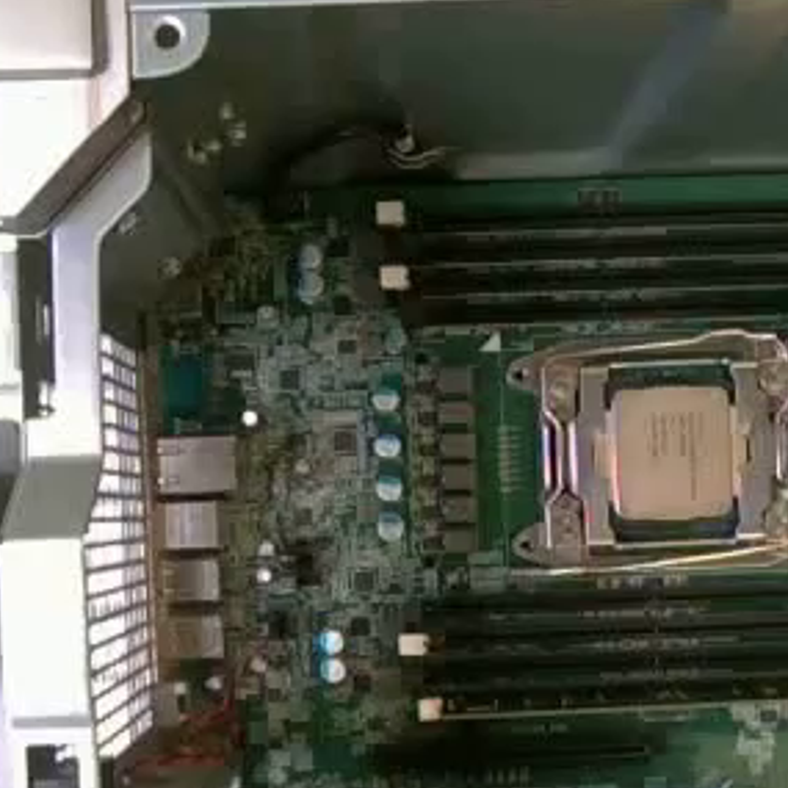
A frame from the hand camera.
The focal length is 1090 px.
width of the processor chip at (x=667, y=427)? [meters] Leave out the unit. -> 0.037
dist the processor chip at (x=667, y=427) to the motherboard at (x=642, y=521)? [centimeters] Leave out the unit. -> 3.1
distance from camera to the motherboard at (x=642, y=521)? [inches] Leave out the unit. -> 13.8
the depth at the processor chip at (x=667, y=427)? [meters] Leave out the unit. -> 0.349
